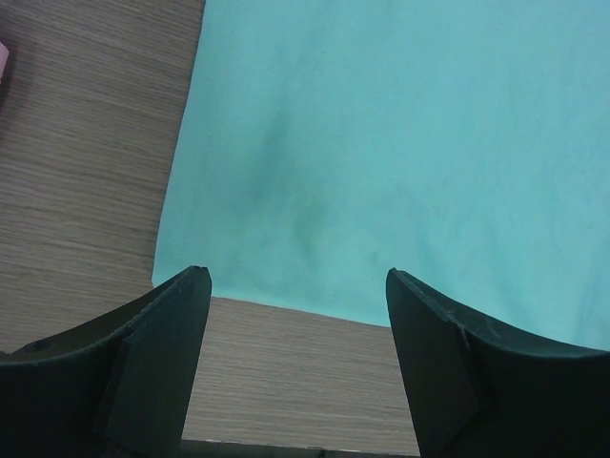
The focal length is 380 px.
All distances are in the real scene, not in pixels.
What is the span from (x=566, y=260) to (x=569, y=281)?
0.76 inches

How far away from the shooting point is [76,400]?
62 millimetres

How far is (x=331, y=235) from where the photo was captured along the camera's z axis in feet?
0.80

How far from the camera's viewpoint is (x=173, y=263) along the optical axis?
0.23 meters

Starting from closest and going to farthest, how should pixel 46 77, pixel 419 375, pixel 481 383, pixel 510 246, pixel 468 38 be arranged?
pixel 481 383 → pixel 419 375 → pixel 46 77 → pixel 468 38 → pixel 510 246

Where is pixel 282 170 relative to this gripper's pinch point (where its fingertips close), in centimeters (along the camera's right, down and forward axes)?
(-1.1, -5.5, 8.0)

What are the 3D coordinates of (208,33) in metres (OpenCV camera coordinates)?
(-0.054, -0.109, 0.205)

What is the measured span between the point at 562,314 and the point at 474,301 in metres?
0.09

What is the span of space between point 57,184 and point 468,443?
0.730 feet

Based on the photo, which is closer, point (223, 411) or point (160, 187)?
point (160, 187)

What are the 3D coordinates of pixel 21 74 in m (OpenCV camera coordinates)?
(-0.146, -0.080, 0.190)

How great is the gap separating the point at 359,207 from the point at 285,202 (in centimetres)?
4.9

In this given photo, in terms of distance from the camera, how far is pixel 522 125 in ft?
0.85

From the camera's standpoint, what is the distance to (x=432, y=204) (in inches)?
10.10

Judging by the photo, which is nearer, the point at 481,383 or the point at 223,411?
the point at 481,383

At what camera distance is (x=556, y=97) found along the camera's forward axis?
262 millimetres

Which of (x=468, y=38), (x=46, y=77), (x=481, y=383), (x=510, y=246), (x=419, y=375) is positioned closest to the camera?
(x=481, y=383)

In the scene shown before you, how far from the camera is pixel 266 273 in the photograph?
0.24m

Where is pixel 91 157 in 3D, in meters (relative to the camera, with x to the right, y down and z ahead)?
(-0.118, -0.040, 0.204)

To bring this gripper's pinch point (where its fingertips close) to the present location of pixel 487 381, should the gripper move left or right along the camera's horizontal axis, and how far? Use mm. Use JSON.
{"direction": "right", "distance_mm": 37}

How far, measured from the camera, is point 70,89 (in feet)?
0.64

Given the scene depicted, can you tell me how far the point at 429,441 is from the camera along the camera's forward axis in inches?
3.98

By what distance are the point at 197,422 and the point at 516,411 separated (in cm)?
23.8

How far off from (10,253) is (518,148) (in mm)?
327

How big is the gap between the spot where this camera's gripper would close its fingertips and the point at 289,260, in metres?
0.09

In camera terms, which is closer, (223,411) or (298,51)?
(298,51)

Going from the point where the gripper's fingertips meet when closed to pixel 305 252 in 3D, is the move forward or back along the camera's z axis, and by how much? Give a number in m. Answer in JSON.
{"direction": "forward", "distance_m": 0.093}
